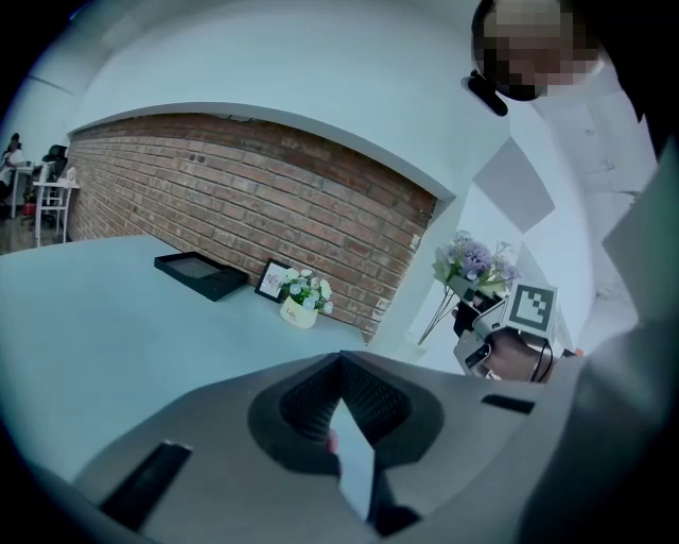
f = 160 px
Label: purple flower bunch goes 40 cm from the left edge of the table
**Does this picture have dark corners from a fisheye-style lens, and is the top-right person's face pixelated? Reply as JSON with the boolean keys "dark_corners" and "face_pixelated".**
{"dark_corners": true, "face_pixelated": true}

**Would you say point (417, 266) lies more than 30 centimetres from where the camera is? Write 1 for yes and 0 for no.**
1

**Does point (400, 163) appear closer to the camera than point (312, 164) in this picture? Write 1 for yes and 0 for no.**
1

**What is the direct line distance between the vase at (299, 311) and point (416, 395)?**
I'd say 48.3 centimetres.

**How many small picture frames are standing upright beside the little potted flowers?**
Just one

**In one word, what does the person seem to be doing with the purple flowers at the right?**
Holding

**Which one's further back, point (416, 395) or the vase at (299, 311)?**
The vase at (299, 311) is further.

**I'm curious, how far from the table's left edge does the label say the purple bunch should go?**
The label says it should go 40 cm from the left edge of the table.

